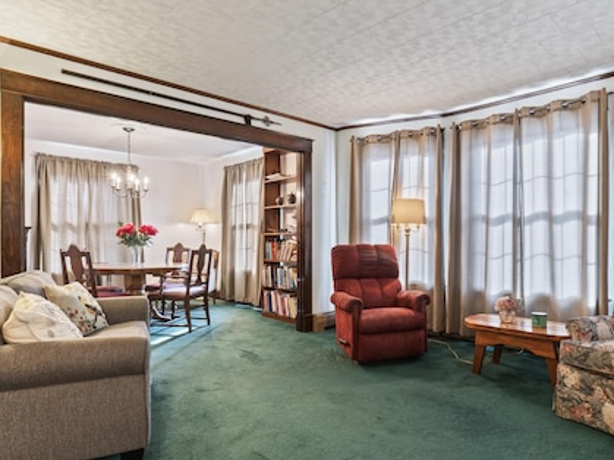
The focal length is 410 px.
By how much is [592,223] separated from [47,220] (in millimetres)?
7202

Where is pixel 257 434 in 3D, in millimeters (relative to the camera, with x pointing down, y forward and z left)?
(1149, 2279, 268)

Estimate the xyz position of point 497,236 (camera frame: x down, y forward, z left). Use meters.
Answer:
(0.07, 4.04, -1.97)

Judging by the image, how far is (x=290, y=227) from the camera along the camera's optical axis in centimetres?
559

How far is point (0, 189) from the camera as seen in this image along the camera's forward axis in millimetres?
3107

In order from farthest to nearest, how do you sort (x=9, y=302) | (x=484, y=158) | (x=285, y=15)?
1. (x=484, y=158)
2. (x=285, y=15)
3. (x=9, y=302)

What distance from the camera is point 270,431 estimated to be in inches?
90.8

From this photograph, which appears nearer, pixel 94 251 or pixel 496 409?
pixel 496 409

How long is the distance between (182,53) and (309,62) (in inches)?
39.3

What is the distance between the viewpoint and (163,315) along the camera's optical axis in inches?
226

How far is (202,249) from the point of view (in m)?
5.20

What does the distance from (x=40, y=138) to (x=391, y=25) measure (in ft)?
19.5

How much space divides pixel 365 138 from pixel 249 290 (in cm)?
337

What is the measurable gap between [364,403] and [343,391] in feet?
0.84

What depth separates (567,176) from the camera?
356cm

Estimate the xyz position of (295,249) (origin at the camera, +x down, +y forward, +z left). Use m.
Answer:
(0.27, 5.34, 0.12)

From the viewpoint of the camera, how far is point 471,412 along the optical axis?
247 cm

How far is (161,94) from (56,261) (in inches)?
166

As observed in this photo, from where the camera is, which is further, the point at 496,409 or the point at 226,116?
the point at 226,116

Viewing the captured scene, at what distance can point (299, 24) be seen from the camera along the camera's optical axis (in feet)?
9.36

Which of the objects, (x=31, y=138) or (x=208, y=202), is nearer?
(x=31, y=138)

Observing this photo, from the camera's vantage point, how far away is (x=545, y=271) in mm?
3663

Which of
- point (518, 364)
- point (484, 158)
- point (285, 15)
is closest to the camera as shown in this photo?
point (285, 15)
